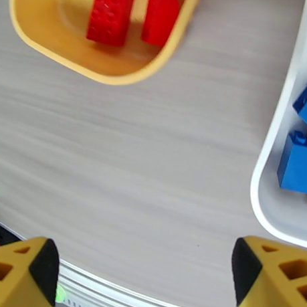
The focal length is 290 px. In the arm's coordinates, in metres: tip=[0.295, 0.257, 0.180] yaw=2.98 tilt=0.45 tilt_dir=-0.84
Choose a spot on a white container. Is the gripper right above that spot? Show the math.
White container: pixel (260, 176)
Spot straight below the gripper: (220, 135)
Error right in the picture ≈ 0.036 m
Error up in the picture ≈ -0.009 m
Picture right, in the arm's axes = (cos(yaw), sin(yaw)) = (cos(2.98), sin(2.98)) = (-0.987, 0.161)
Picture up, in the arm's axes = (-sin(yaw), cos(yaw)) = (-0.161, -0.987)
Move = error right * picture right + error up * picture up = 0.036 * (-0.987, 0.161) + (-0.009) * (-0.161, -0.987) = (-0.034, 0.015) m
New position = tip + move = (0.295, 0.257) + (-0.034, 0.015) = (0.261, 0.272) m
Length of the move = sqrt((-0.034)^2 + 0.015^2) = 0.037 m
Lined up (within 0.02 m)? 0.037 >= 0.02, so no
